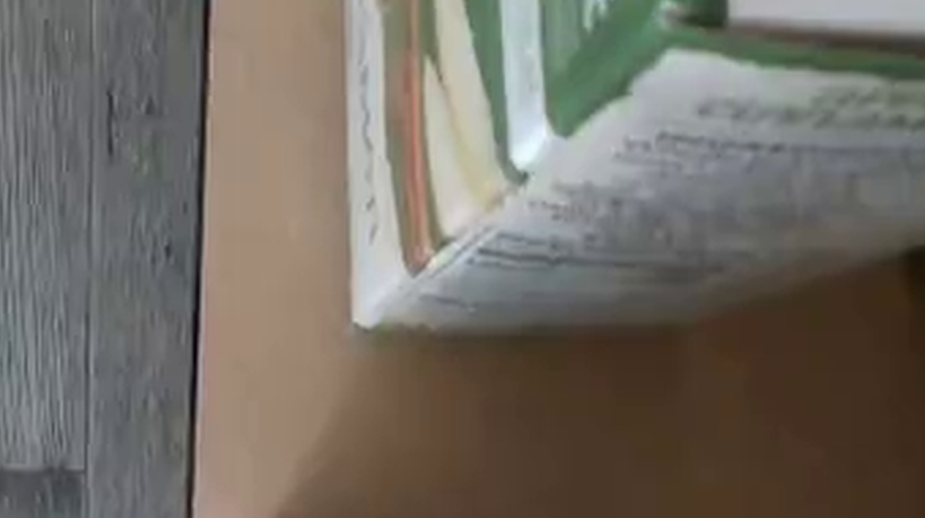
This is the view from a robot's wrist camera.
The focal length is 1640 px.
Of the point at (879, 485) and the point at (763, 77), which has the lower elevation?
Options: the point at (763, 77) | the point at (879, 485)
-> the point at (879, 485)
